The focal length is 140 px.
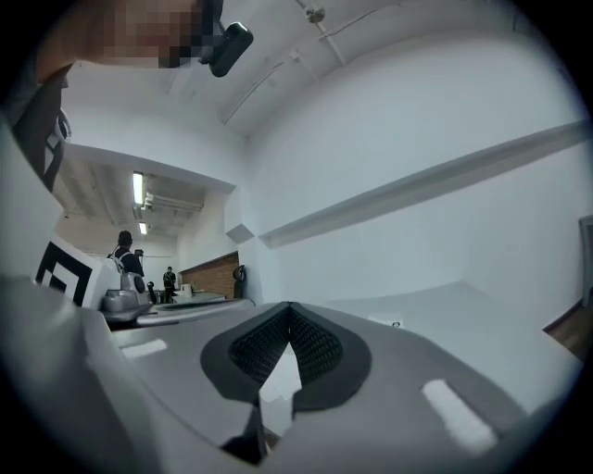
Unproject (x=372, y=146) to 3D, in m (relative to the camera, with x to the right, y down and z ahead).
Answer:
(0.567, -0.648, 0.852)

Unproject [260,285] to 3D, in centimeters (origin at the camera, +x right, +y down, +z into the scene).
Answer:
(-36.4, 53.1, 139.8)

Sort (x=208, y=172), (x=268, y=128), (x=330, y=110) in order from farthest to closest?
1. (x=268, y=128)
2. (x=208, y=172)
3. (x=330, y=110)

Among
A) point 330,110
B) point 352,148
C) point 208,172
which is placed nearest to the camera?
point 352,148

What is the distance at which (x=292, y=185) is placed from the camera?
4.207 ft

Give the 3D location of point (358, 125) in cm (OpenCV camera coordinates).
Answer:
(51.0, -89.6, 91.8)

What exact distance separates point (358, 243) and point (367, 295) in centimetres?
42.1

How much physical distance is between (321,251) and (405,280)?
2.311ft

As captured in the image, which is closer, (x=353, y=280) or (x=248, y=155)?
(x=353, y=280)

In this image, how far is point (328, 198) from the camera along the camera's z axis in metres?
1.055

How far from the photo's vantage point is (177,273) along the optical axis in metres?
4.649

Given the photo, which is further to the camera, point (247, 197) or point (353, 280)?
point (247, 197)

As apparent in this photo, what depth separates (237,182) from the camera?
161.2 centimetres

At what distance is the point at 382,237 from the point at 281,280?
1080mm

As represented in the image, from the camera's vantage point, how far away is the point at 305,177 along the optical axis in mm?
1198

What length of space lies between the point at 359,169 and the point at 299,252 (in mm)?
895

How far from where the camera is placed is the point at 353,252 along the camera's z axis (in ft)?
3.495

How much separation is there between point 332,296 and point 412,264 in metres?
0.687

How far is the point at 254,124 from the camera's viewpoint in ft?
5.668

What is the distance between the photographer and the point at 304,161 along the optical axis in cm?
121.9

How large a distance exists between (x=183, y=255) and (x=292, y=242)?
14.897ft

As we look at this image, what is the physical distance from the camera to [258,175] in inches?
63.48

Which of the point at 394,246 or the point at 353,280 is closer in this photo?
the point at 394,246
